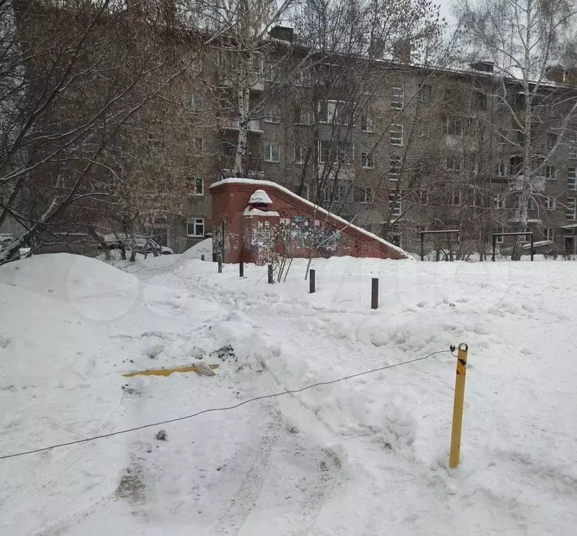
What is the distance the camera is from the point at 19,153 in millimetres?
7496

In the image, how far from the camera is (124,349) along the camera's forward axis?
253 inches

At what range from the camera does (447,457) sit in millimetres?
3391

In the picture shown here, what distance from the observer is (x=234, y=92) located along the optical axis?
71.2ft

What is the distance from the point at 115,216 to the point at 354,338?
32.5ft

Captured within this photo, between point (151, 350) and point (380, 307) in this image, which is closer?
point (151, 350)

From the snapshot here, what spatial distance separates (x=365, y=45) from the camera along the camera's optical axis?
69.2 ft

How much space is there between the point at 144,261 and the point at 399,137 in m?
16.0

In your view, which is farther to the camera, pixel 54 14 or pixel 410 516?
pixel 54 14

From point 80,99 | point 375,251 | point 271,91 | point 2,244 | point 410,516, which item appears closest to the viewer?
point 410,516

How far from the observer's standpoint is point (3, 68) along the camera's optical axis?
6969 millimetres

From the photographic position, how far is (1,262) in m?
9.75

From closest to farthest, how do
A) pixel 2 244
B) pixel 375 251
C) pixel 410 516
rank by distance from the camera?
pixel 410 516, pixel 2 244, pixel 375 251

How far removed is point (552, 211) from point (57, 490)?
103ft

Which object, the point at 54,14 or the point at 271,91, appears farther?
the point at 271,91

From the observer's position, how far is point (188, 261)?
17.7 meters

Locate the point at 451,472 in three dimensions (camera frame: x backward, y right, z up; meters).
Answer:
(-3.25, 1.21, -1.53)

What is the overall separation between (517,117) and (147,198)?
906 inches

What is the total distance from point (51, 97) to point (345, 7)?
18.9m

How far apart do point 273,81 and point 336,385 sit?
19.0 meters

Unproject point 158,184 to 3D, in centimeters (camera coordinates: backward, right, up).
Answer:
(-1391, -414, 267)

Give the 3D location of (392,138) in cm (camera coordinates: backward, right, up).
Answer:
(-2517, 600, 745)

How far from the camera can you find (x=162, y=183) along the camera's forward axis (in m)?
14.2
